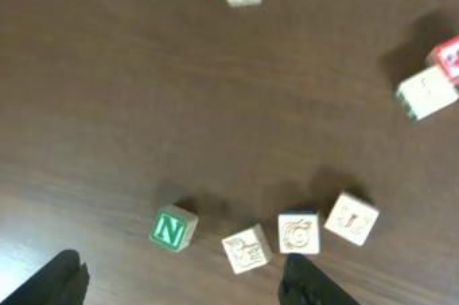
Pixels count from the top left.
Prompt: Where is the green-lettered cube located at column 175, row 223 left-right relative to the gripper fingers, and how far in m?
Response: Left 0.005 metres

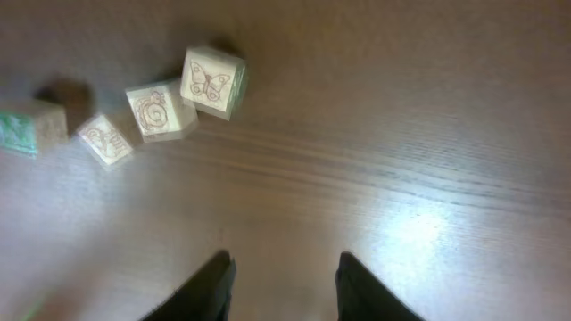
Prompt: Where is the cube located at column 32, row 119 left-right relative to the gripper fingers, and how far in m?
Response: Left 0.176 metres

